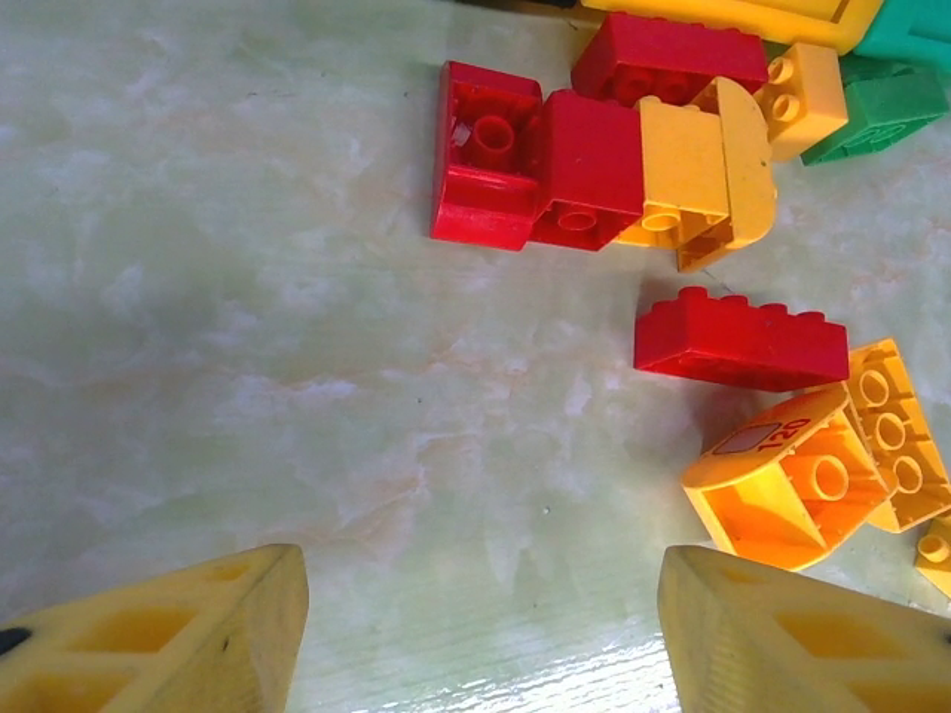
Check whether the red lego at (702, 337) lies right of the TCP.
Yes.
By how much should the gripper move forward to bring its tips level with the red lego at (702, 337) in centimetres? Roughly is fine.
9 centimetres.
